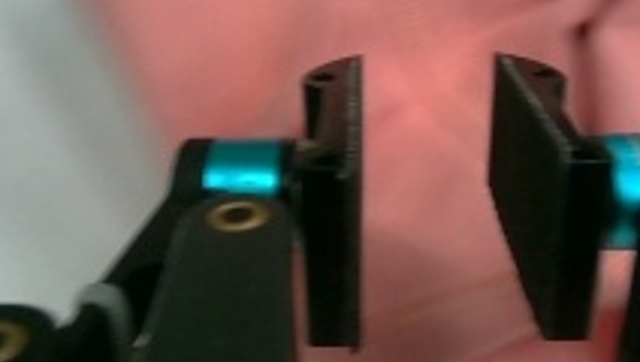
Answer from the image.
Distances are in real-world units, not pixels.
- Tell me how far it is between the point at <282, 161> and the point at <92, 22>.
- approx. 12.9 cm
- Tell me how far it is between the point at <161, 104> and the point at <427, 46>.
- approx. 7.1 cm
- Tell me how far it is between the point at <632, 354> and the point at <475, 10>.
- approx. 12.4 cm
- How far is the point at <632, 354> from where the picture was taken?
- approx. 7.5 cm
